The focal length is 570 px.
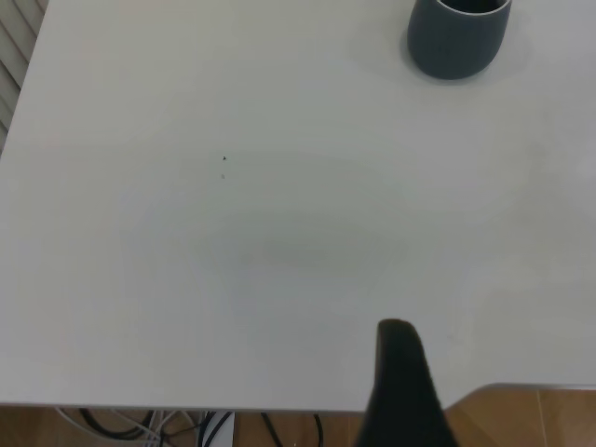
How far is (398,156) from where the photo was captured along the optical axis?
56.1cm

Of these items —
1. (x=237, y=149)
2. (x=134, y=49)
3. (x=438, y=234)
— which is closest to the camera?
(x=438, y=234)

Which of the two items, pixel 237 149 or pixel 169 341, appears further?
pixel 237 149

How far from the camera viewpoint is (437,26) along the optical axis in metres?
0.541

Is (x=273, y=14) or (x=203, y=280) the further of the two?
(x=273, y=14)

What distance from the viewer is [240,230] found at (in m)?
0.529

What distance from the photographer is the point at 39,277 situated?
51.2 cm

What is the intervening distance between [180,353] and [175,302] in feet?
0.149

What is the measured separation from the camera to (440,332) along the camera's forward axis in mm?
490

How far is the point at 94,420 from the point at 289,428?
0.436m

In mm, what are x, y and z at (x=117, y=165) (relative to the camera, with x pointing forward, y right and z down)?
(559, -182, -64)

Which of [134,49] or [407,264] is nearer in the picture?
[407,264]

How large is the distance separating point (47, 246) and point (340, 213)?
0.270 meters

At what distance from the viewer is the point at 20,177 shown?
21.81 inches

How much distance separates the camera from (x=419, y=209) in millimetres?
537

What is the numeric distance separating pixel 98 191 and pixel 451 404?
0.372 meters

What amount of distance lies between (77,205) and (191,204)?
106 millimetres

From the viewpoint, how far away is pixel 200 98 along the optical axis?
0.591 metres

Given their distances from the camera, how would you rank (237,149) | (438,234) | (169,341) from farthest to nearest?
(237,149)
(438,234)
(169,341)

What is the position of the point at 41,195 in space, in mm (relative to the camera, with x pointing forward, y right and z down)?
(546, -249, -33)

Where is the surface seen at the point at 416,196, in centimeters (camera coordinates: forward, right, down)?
(54.3, 10.7, -3.3)

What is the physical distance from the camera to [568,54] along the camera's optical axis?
0.612m

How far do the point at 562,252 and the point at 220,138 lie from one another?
341mm
